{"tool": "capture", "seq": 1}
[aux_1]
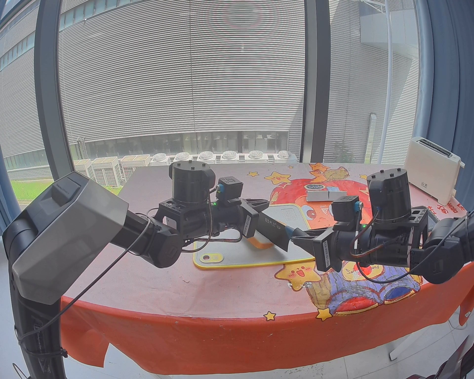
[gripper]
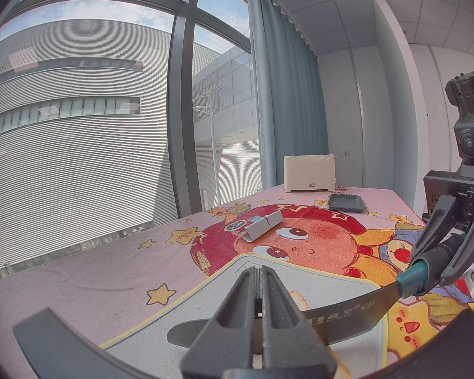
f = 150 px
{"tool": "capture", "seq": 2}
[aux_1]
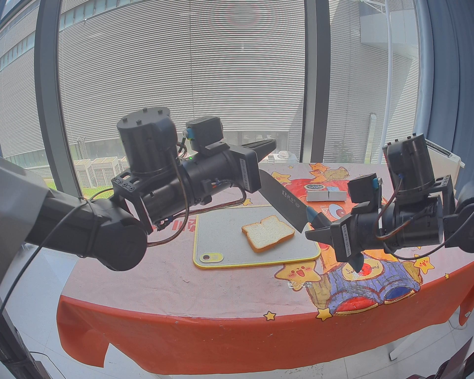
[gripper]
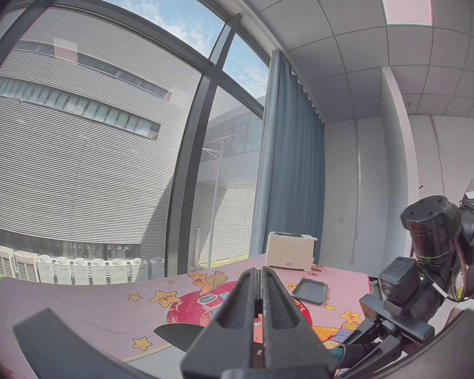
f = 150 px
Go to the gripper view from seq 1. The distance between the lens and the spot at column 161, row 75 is 68.3 centimetres.
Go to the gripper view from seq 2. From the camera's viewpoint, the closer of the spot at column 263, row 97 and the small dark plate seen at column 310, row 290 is the small dark plate seen at column 310, row 290.
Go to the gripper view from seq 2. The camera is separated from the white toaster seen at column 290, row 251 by 64.1 centimetres.
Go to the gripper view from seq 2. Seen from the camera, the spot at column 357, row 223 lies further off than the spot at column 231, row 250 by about 83.3 centimetres.
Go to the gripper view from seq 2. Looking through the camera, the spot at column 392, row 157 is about 148.1 centimetres away.
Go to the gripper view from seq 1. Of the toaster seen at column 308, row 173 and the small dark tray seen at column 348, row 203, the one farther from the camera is the toaster.
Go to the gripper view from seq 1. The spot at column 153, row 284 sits 16.8 centimetres from the camera.
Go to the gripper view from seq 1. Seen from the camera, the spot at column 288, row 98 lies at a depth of 100.5 centimetres.
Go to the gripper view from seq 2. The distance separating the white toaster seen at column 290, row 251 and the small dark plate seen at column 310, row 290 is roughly 22.7 centimetres.
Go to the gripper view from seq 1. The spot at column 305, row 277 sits 15.5 centimetres from the camera.
